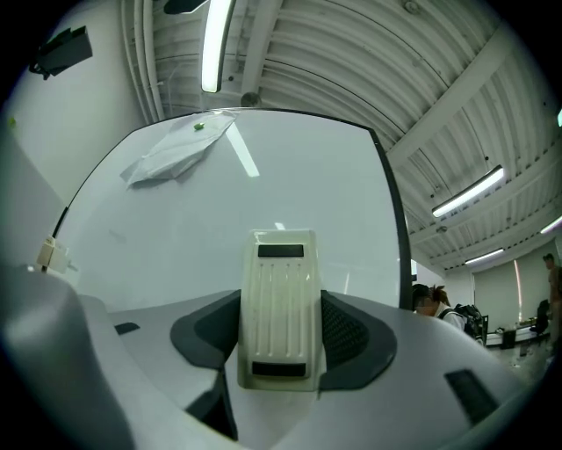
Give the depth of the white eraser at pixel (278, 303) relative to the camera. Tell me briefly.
About 78 millimetres.
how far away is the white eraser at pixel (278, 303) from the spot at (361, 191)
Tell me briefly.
175 millimetres or so.
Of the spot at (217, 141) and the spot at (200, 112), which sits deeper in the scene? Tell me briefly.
The spot at (200, 112) is further.
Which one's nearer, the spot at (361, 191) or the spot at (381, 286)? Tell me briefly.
The nearer one is the spot at (381, 286).
